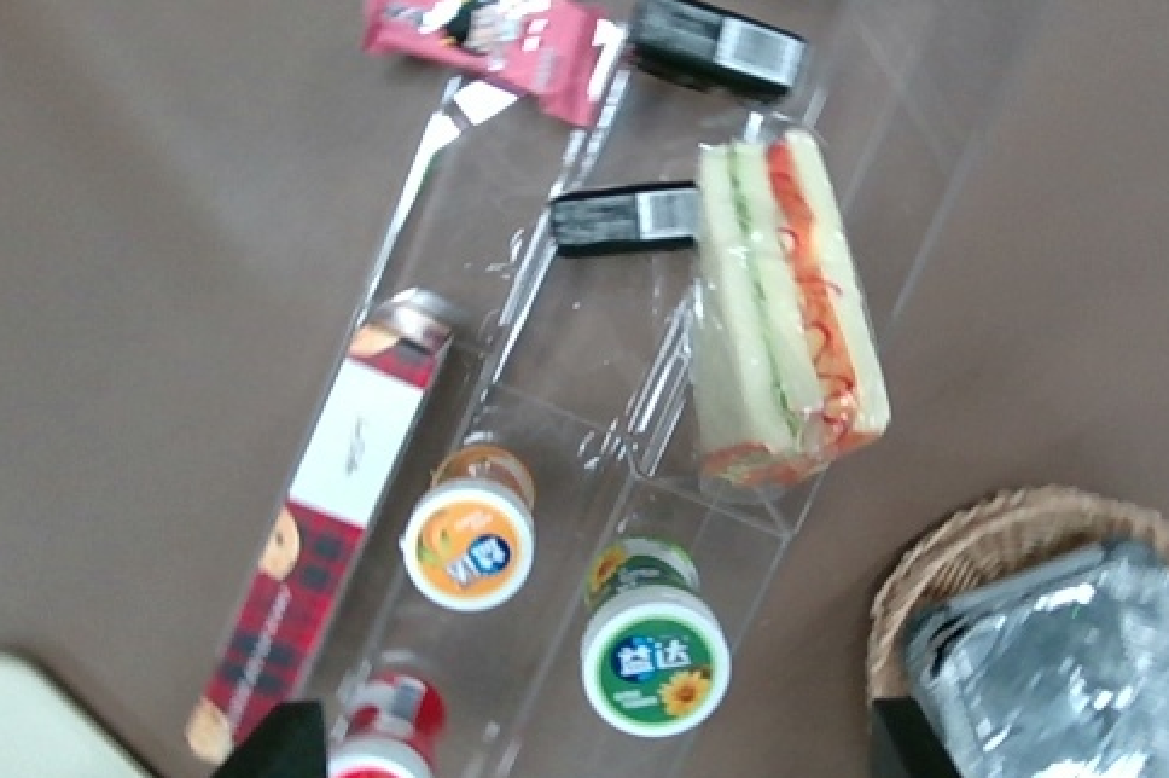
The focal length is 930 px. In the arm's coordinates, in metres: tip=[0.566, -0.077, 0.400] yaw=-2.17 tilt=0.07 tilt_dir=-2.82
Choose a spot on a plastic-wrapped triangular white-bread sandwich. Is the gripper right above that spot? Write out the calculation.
Plastic-wrapped triangular white-bread sandwich: pixel (786, 363)
Where the gripper would land: (612, 361)
Error right in the image: about 0.061 m
Error up in the image: about 0.031 m
Image right, in the arm's axes = (cos(yaw), sin(yaw)) = (cos(-2.17), sin(-2.17)) = (-0.564, -0.826)
Image up, in the arm's axes = (-sin(yaw), cos(yaw)) = (0.826, -0.564)
Move = error right * image right + error up * image up = 0.061 * (-0.564, -0.826) + 0.031 * (0.826, -0.564) = (-0.009, -0.068) m
Target = tip + move = (0.566, -0.077) + (-0.009, -0.068) = (0.557, -0.145) m
Distance to move = sqrt((-0.009)^2 + (-0.068)^2) = 0.069 m
Lined up (within 0.02 m)? 0.069 >= 0.02, so no
